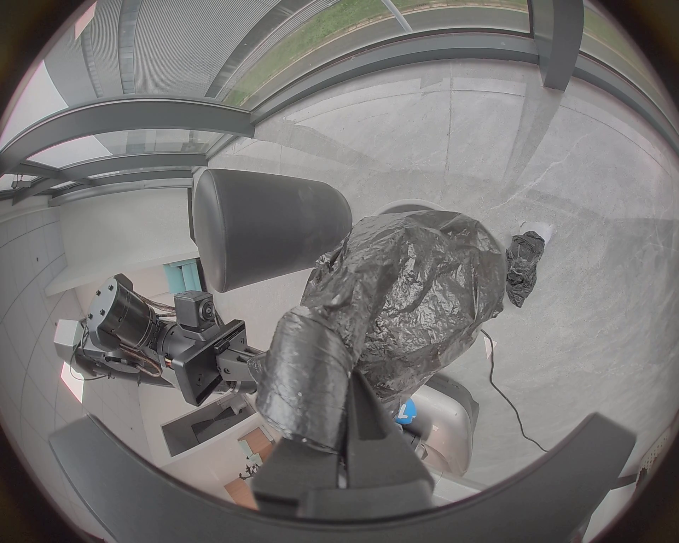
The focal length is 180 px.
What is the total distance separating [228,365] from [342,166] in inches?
26.88

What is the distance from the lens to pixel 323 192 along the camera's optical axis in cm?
53.8

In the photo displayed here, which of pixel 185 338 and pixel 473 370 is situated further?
pixel 473 370

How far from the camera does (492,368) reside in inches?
16.29

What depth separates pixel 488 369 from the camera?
0.422 metres

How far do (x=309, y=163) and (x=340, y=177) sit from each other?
0.629 ft

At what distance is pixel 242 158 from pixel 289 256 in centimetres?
118.7

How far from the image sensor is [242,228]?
0.349m

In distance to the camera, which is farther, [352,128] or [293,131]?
[293,131]

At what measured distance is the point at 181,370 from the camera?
0.362ft

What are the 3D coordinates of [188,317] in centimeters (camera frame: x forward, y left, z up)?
(14.6, 14.6, -4.5)

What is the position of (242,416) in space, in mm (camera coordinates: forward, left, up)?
(3762, 2562, -3868)

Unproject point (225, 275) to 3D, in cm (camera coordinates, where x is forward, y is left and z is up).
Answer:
(36.7, 25.0, -0.7)

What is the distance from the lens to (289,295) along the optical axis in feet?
3.406

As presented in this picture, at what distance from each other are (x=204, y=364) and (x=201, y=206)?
39.8 centimetres

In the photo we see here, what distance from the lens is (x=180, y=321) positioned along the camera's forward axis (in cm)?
14.7

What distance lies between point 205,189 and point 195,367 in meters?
0.386

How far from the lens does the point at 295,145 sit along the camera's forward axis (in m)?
0.750

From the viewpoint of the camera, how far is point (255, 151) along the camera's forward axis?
99.9cm

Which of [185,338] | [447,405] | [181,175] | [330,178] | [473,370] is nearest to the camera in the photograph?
[185,338]

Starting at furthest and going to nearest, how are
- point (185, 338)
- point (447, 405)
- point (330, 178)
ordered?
1. point (330, 178)
2. point (447, 405)
3. point (185, 338)

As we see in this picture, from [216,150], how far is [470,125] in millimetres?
2165
